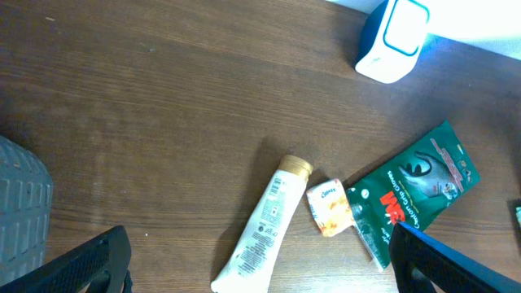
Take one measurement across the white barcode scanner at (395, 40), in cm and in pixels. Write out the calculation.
True span ≈ 10.9 cm
Endpoints: (363, 29), (420, 49)
Span in the image = sqrt((420 - 363)^2 + (49 - 29)^2) = 60 px
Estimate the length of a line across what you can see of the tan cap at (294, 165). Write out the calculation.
True span ≈ 4.4 cm
Endpoints: (282, 160), (310, 173)
Span in the image = sqrt((310 - 282)^2 + (173 - 160)^2) = 31 px
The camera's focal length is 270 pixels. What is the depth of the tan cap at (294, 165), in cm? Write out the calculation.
Depth = focal length * true span / span in the image = 270 * 4.4 / 31 = 38.3 cm
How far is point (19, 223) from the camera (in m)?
0.213
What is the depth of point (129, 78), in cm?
36.1
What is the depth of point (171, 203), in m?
0.353
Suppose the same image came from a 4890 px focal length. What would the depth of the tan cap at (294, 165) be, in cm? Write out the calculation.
Depth = focal length * true span / span in the image = 4890 * 4.4 / 31 = 694.1 cm
